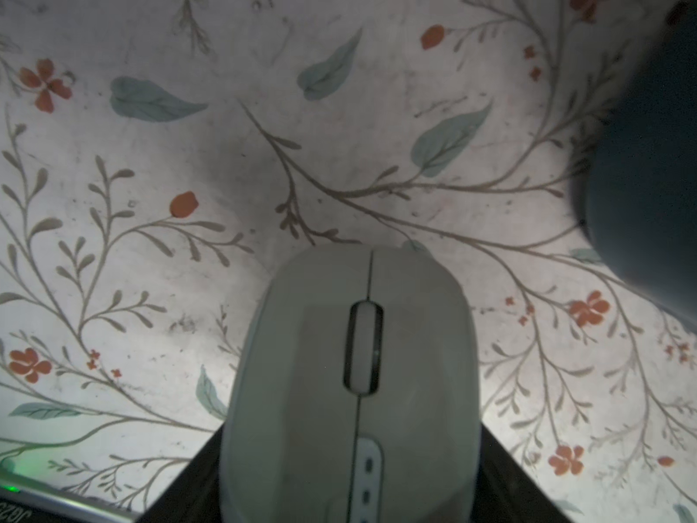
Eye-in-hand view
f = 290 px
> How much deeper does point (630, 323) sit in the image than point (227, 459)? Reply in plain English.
The offset in depth of point (630, 323) relative to point (227, 459) is 2.3 inches.
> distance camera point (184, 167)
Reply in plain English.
From the lens, point (184, 167) is about 4.1 inches away.
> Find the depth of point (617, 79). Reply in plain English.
From the lens, point (617, 79) is about 3.9 inches away.
